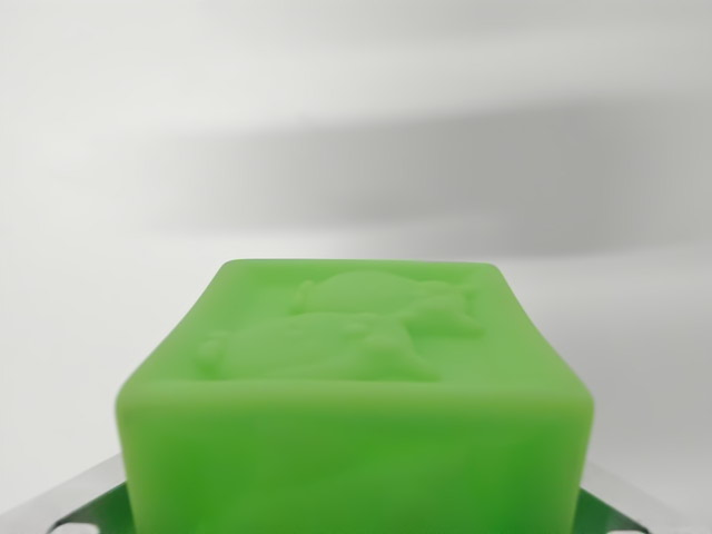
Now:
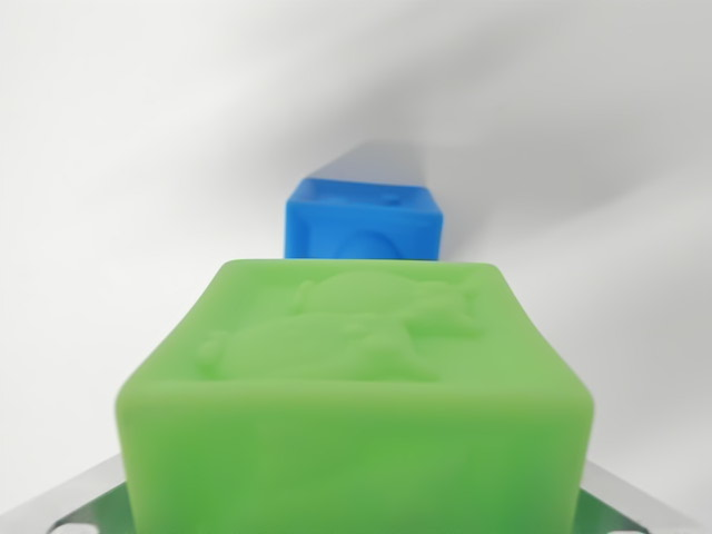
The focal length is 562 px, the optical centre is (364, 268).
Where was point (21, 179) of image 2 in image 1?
[85, 246]
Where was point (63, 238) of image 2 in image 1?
[101, 306]
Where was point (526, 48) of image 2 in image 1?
[550, 305]
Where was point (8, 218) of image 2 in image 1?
[57, 272]
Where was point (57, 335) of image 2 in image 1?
[57, 381]
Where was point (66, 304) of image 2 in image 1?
[78, 358]
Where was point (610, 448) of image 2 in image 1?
out of view
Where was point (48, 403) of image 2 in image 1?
[22, 433]
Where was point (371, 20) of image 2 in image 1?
[438, 239]
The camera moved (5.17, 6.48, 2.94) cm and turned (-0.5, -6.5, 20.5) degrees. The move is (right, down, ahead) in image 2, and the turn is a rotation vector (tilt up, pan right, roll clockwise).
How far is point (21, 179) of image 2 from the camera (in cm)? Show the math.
In image 1: (85, 246)
Lens distortion: small
Corrected for the turn = (85, 246) rotated by (0.5, 6.5, -20.5) degrees = (168, 326)
Parallax in x = 168 - 21 = 147 px
Pixels from centre = 168 - 364 = -196 px
Depth = (focal length * move right - pixels from centre * move ahead) / parallax = (562 * 5.17 - (-196) * 2.94) / 147 = (2905.54 - (-576.24)) / 147 = 3481.78 / 147 = 23.7 cm
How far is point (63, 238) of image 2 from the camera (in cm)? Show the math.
In image 1: (101, 306)
Lens distortion: small
Corrected for the turn = (101, 306) rotated by (0.5, 6.5, -20.5) degrees = (201, 374)
Parallax in x = 201 - 63 = 138 px
Pixels from centre = 201 - 364 = -163 px
Depth = (focal length * move right - pixels from centre * move ahead) / parallax = (562 * 5.17 - (-163) * 2.94) / 138 = (2905.54 - (-479.22)) / 138 = 3384.76 / 138 = 24.5 cm
